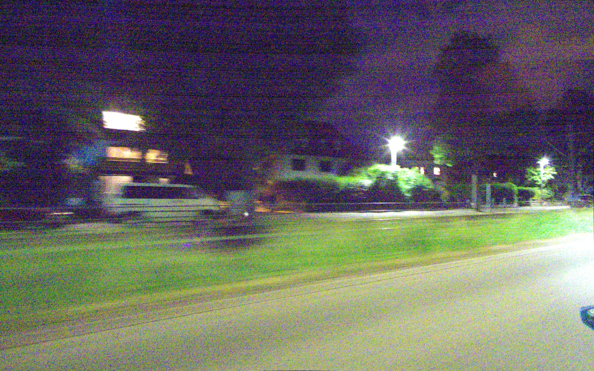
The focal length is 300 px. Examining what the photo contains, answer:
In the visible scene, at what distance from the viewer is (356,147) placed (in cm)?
4089

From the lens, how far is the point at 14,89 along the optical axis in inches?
670

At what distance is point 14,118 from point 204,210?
1136cm

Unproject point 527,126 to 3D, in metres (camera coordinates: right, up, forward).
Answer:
(18.23, 4.68, 24.39)

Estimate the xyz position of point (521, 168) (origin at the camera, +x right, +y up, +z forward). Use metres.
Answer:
(35.24, 3.03, 48.27)

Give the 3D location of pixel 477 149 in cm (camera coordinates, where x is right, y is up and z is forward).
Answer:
(1532, 320, 2625)

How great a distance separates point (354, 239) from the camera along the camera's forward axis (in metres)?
6.28

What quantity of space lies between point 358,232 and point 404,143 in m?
45.3

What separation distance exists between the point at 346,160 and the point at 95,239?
29.6m

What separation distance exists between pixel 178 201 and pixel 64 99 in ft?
45.4

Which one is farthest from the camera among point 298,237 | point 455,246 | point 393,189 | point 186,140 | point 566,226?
point 393,189

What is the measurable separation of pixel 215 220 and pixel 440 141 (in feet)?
58.0

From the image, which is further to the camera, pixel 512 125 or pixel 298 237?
pixel 512 125

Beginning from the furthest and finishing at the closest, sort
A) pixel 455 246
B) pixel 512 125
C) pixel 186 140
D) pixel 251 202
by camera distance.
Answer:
1. pixel 512 125
2. pixel 186 140
3. pixel 251 202
4. pixel 455 246

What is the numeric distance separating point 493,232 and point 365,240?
4.50 meters

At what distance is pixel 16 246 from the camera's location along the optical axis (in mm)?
7191

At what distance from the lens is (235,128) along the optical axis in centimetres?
1508

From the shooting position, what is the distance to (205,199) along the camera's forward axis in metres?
14.0

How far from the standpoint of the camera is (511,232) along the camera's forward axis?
29.2 feet

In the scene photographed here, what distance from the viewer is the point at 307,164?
35.9 meters

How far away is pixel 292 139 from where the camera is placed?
16015 millimetres

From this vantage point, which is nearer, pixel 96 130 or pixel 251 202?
pixel 251 202

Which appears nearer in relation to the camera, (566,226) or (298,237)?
(298,237)
